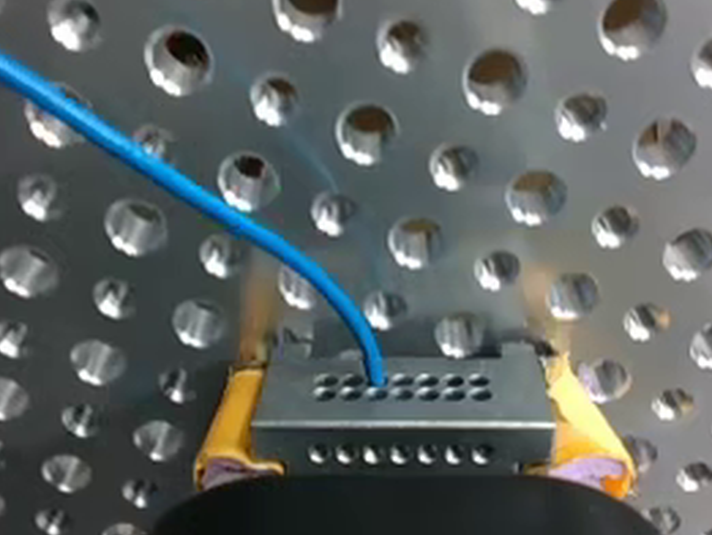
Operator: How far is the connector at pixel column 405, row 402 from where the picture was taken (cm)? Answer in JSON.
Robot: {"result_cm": 12}
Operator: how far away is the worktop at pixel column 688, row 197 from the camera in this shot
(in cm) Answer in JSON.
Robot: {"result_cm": 13}
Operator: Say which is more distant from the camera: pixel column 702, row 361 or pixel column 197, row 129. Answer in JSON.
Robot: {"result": "pixel column 702, row 361"}
